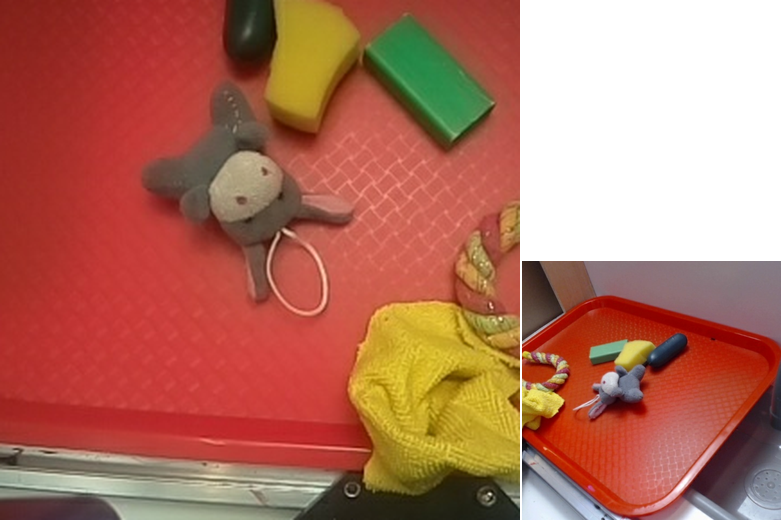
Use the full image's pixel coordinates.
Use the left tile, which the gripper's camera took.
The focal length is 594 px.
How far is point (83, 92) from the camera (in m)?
0.289
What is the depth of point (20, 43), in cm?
29.1
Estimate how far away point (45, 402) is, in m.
0.282
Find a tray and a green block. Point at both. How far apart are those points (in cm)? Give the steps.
Tray: at (68, 321), depth: about 28.3 cm
Green block: at (429, 78), depth: about 27.1 cm
Difference across the image: about 20.6 cm
Depth difference = 28.3 - 27.1 = 1.2 cm
Total distance = sqrt(difference across the image^2 + depth difference^2) = sqrt(20.6^2 + 1.2^2) = 20.6 cm
